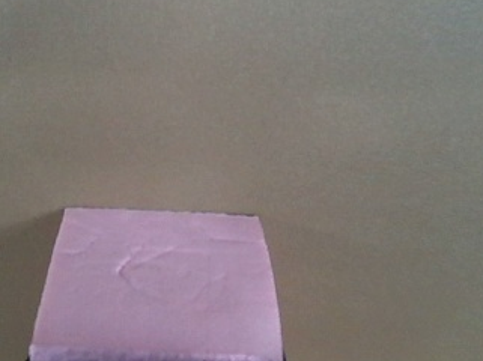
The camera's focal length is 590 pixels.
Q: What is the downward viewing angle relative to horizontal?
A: 64°
